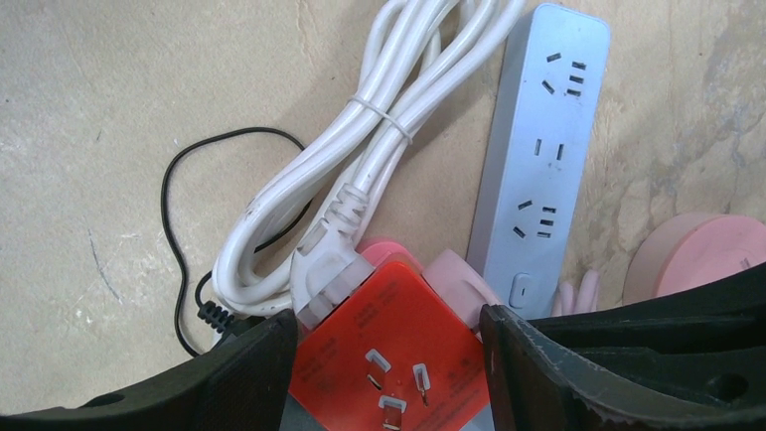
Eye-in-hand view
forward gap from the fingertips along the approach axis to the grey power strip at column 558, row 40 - 0.123 metres.
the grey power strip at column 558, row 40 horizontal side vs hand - Right.
